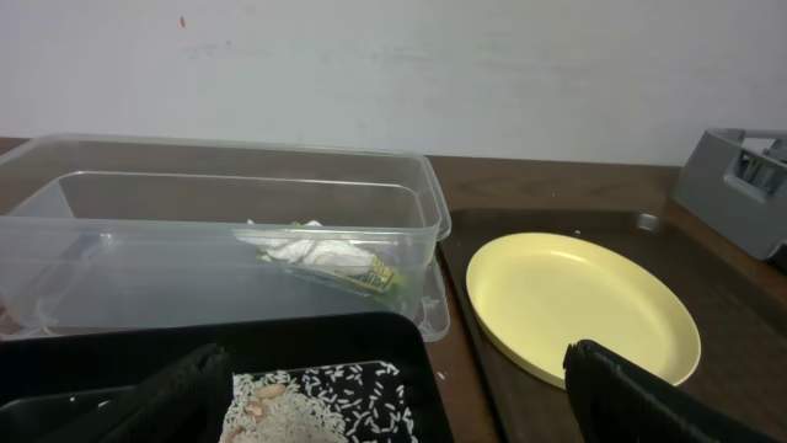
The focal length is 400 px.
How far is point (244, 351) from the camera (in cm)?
25.8
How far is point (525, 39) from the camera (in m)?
0.54
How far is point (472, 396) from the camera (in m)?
0.27
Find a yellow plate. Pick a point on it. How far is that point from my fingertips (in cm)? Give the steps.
Where the fingertips would meet: pixel (393, 363), depth: about 9.5 cm
Yellow plate: pixel (558, 291), depth: about 36.3 cm
Forward = object depth - fingertip depth = 36.3 - 9.5 = 26.8 cm
Right of the fingertips: about 14.8 cm
Down from the fingertips: about 2.9 cm
Distance = sqrt(forward^2 + right^2 + down^2) = sqrt(26.8^2 + 14.8^2 + 2.9^2) = 30.8 cm
